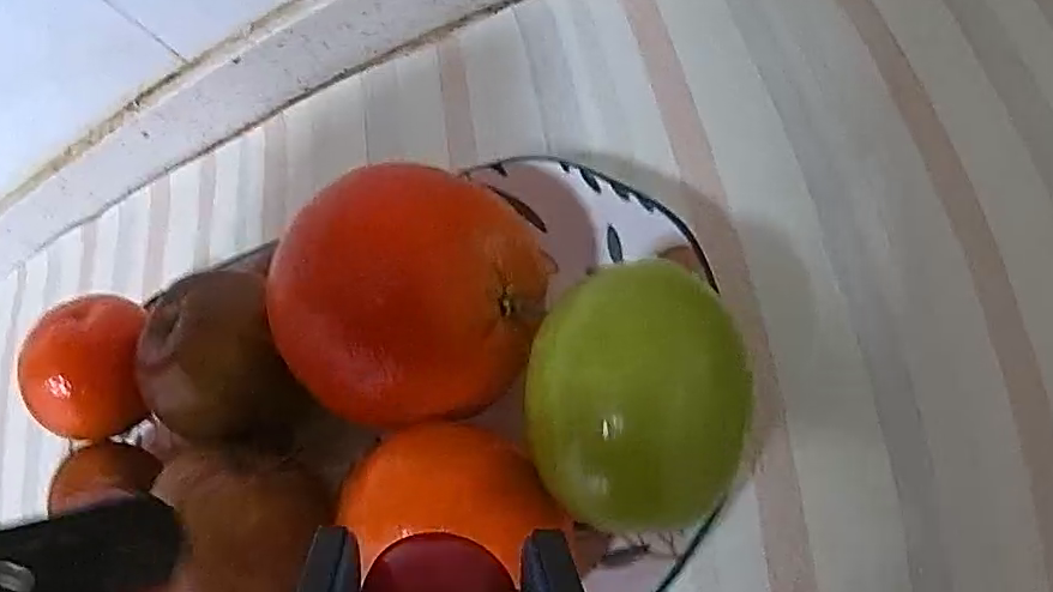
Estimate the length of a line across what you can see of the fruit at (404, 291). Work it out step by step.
Physical span ≈ 7.1 cm
Edge pixels: (359, 422), (447, 172)
Span in pixels = √((447 − 359)² + (422 − 172)²) = 265 px
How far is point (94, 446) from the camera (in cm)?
26.6
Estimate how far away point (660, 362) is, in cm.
14.9
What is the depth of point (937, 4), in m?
0.203
